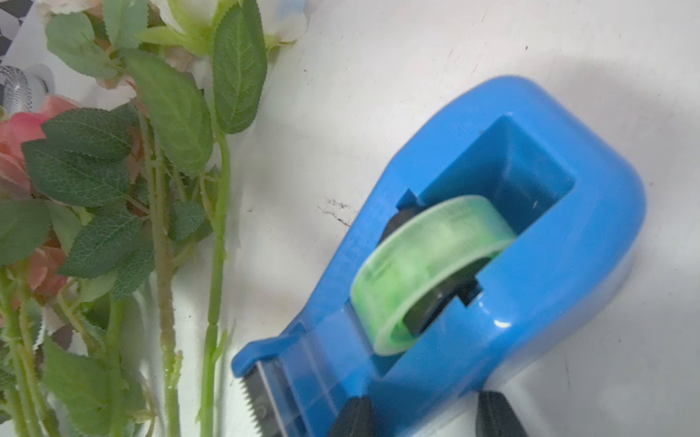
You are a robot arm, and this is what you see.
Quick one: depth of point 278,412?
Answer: 3.8in.
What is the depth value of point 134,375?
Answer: 7.2in.
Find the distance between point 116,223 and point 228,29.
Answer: 3.8in.
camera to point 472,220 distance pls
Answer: 3.0in.
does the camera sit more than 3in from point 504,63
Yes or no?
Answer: Yes.
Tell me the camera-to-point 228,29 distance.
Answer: 6.1in.
